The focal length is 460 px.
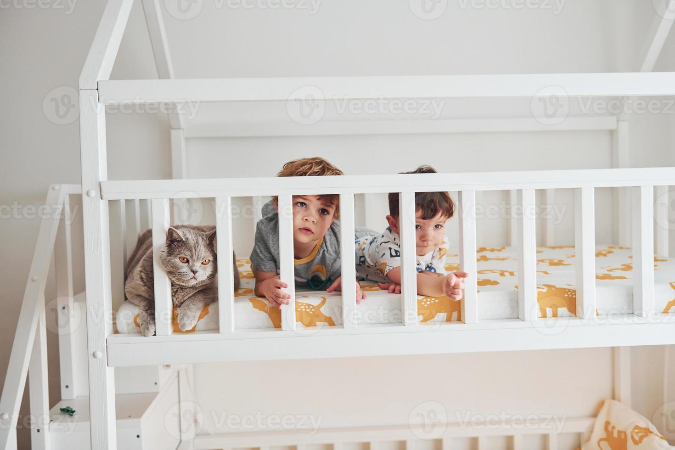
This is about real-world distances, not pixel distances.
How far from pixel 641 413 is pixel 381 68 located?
5.35ft

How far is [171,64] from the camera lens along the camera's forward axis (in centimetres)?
156

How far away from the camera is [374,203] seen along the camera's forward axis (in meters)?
1.69

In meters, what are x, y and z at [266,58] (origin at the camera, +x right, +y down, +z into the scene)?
(-0.26, -0.61, 1.71)

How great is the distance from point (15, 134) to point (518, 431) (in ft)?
6.75

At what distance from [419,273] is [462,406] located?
3.20ft

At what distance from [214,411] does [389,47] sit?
4.83 ft

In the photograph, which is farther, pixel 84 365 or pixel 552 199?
pixel 552 199

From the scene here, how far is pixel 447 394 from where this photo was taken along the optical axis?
1700 millimetres

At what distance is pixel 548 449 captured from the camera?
1.68m

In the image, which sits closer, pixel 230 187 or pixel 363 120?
pixel 230 187

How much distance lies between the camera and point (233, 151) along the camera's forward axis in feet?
5.55

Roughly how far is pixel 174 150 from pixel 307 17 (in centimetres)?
69

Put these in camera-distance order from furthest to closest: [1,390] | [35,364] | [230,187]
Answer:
1. [1,390]
2. [35,364]
3. [230,187]

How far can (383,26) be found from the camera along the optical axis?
1734 mm

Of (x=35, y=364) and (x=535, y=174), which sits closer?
(x=535, y=174)

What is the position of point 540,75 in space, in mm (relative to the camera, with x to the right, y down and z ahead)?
(388, -285, 888)

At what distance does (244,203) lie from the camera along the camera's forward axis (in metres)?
1.72

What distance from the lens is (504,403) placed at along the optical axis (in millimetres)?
1711

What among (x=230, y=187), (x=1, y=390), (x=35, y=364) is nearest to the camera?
(x=230, y=187)

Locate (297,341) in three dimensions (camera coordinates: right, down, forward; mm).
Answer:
(-77, 224, 893)

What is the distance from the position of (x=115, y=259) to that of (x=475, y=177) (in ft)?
2.64

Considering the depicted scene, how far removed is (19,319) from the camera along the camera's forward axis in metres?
1.06
